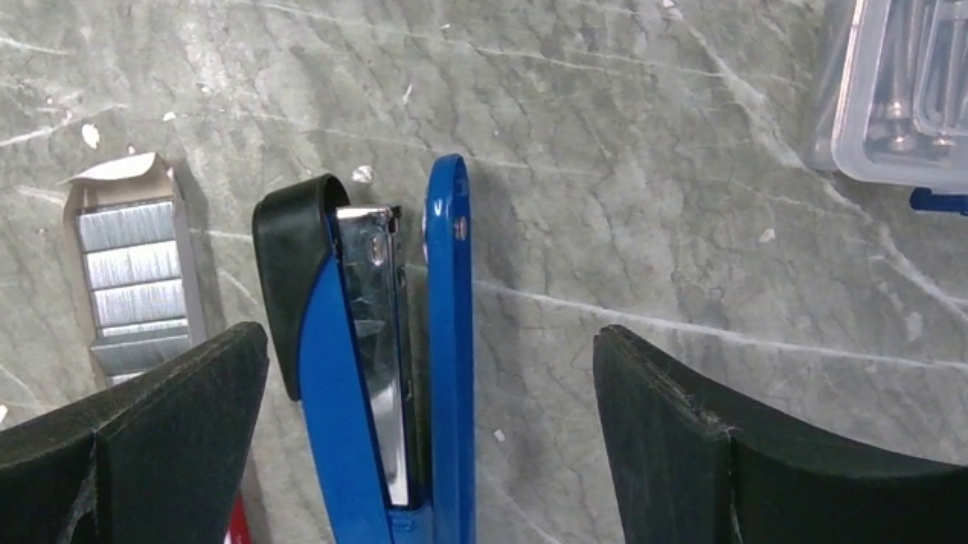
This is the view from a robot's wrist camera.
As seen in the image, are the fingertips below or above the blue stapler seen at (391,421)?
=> The fingertips appear above the blue stapler seen at (391,421) in the image.
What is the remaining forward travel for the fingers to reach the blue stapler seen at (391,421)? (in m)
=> 0.009 meters along the approach axis.
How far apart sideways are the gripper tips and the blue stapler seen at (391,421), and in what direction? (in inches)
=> It's 0.5 inches to the left.
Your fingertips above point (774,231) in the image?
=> No.
